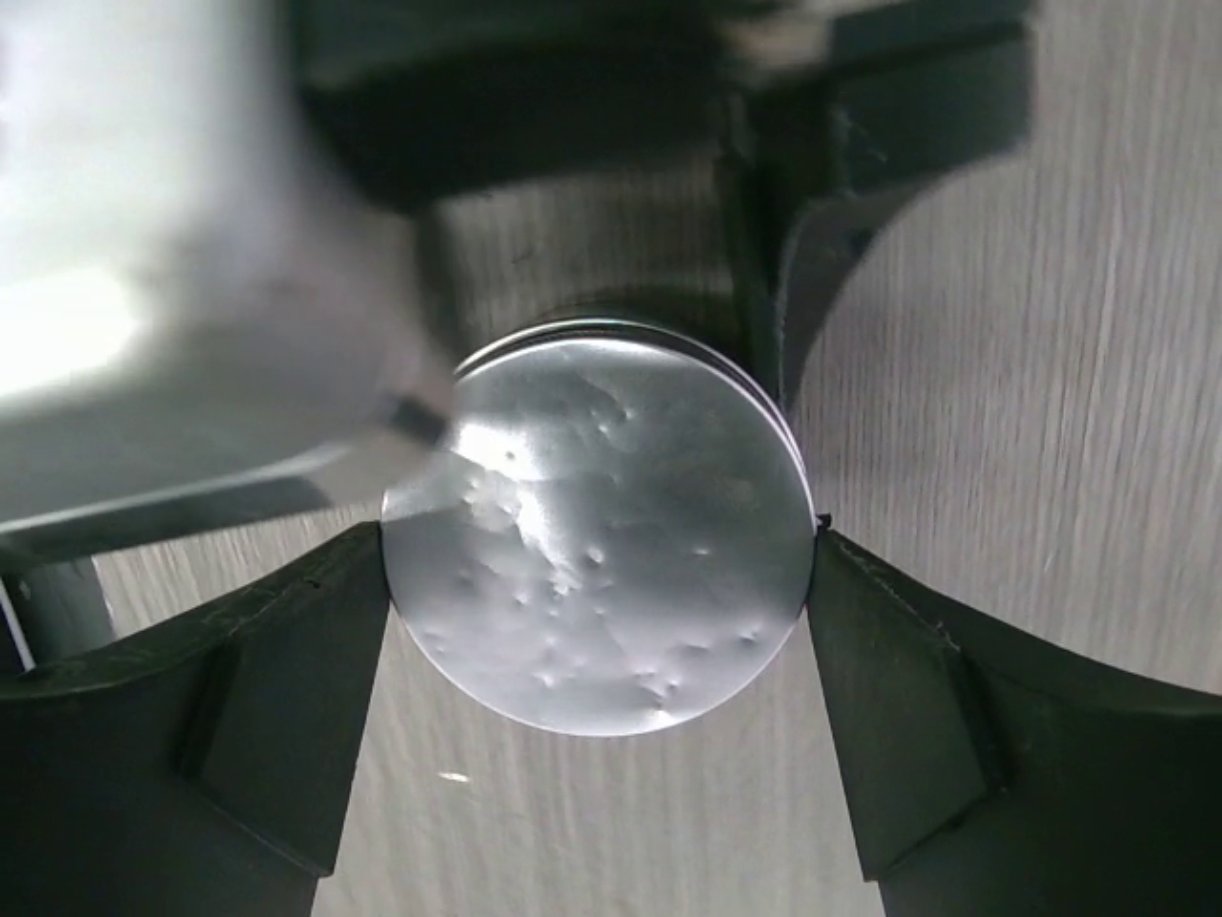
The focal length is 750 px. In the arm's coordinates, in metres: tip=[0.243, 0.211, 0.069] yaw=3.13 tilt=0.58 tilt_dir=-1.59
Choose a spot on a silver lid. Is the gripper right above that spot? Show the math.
Silver lid: pixel (600, 553)
Going straight down, the gripper lands at: (599, 548)
Gap right in the image ≈ 0.000 m
Gap up in the image ≈ 0.004 m
Image right, in the arm's axes = (cos(yaw), sin(yaw)) = (cos(3.13), sin(3.13)) = (-1.000, 0.012)
Image up, in the arm's axes = (-sin(yaw), cos(yaw)) = (-0.012, -1.000)
Move = gap right * image right + gap up * image up = 0.000 * (-1.000, 0.012) + 0.004 * (-0.012, -1.000) = (0.000, -0.004) m
New position = tip + move = (0.243, 0.211) + (0.000, -0.004) = (0.243, 0.207) m
Distance to move = sqrt(0.000^2 + (-0.004)^2) = 0.004 m
Lined up (within 0.02 m)? 0.004 < 0.02, so yes
